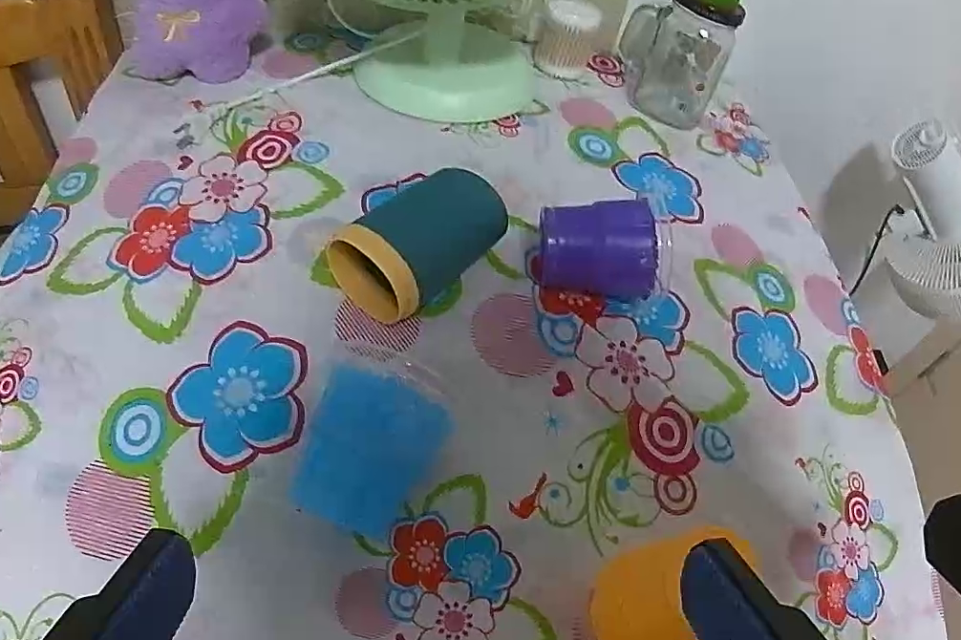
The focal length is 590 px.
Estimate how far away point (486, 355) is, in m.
0.369
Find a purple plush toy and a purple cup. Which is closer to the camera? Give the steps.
Purple plush toy: at (202, 11), depth ~ 43.7 cm
Purple cup: at (600, 248), depth ~ 35.7 cm
Compare the depths: 35.7 < 43.7
Closer: purple cup
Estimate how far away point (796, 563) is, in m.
0.311
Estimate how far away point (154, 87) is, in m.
0.495
